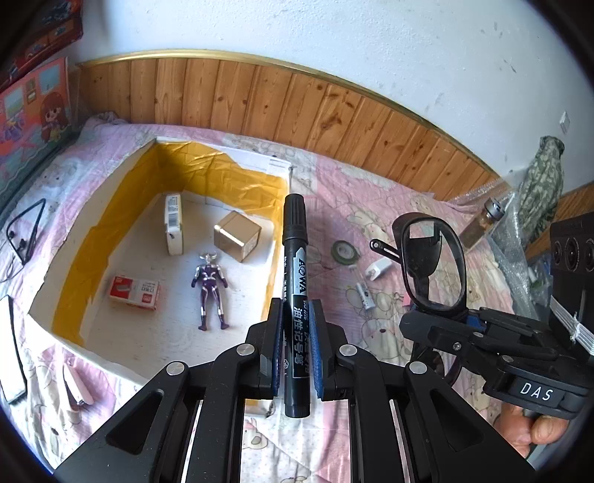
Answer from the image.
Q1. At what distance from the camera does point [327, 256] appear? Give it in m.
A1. 0.384 m.

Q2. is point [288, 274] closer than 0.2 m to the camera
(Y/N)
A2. Y.

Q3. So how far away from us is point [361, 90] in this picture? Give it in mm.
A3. 462 mm.

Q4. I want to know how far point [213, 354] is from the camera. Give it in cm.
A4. 23.7 cm.

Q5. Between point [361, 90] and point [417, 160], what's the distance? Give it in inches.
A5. 11.3 in.

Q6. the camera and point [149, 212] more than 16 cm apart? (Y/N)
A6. Y.

